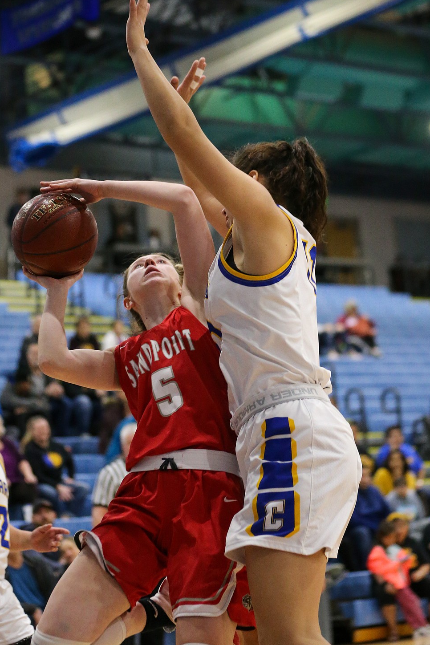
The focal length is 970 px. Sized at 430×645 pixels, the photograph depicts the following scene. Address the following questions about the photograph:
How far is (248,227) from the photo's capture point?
8.57 feet

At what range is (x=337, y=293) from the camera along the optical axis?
62.9 ft

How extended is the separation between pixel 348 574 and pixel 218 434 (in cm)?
598

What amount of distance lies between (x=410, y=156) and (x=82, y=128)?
9.19 meters

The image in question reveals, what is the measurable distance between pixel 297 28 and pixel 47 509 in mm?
7593

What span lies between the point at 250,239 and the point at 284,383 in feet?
1.33

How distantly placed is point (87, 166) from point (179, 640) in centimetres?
1836

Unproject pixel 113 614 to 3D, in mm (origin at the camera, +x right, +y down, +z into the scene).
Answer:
(-294, 846, 2816)

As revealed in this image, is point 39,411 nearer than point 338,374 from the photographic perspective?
Yes

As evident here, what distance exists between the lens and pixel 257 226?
261 centimetres

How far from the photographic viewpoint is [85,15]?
12235mm

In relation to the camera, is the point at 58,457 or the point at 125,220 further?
the point at 125,220

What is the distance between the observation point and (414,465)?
35.0 ft

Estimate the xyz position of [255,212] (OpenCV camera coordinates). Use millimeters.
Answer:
(109, -294, 2596)

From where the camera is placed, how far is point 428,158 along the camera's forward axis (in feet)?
70.8

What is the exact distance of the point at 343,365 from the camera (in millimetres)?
14405

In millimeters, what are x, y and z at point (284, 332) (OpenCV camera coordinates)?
(191, 27, 2665)

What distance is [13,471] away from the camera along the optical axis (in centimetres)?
794

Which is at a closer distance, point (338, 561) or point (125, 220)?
point (338, 561)

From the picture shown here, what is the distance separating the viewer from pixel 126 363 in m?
3.19

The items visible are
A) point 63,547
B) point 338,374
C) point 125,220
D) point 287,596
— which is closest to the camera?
point 287,596

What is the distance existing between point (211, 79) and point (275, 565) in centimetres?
1169

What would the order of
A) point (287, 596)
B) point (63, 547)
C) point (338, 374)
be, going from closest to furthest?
1. point (287, 596)
2. point (63, 547)
3. point (338, 374)
